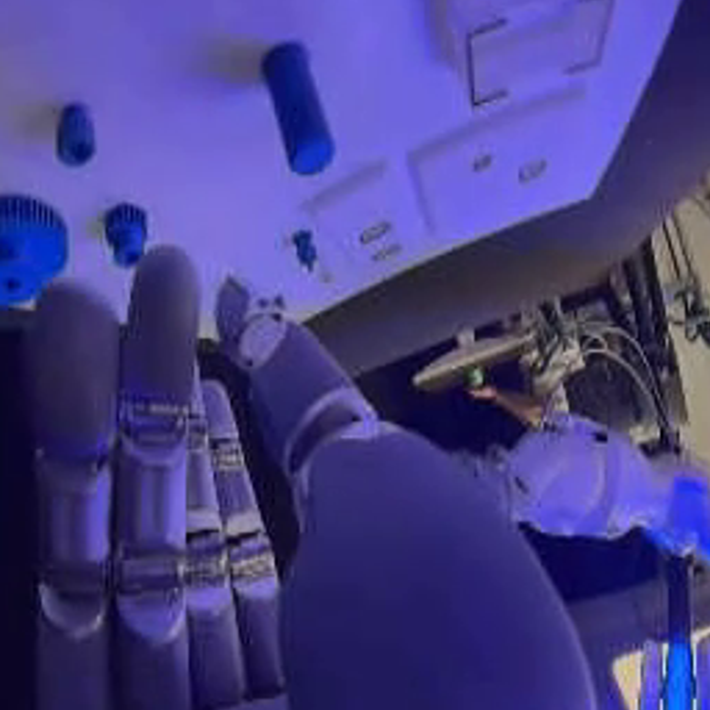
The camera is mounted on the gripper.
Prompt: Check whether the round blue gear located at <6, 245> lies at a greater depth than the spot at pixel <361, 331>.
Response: Nope.

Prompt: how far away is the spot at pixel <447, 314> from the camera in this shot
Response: Around 55.8cm.

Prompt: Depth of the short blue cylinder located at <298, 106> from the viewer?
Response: Around 11.8cm.

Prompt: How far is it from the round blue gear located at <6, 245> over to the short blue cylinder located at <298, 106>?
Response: Around 13.1cm.

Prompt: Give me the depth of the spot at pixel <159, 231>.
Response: Around 19.0cm.

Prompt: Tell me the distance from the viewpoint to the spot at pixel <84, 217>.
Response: Around 15.5cm.

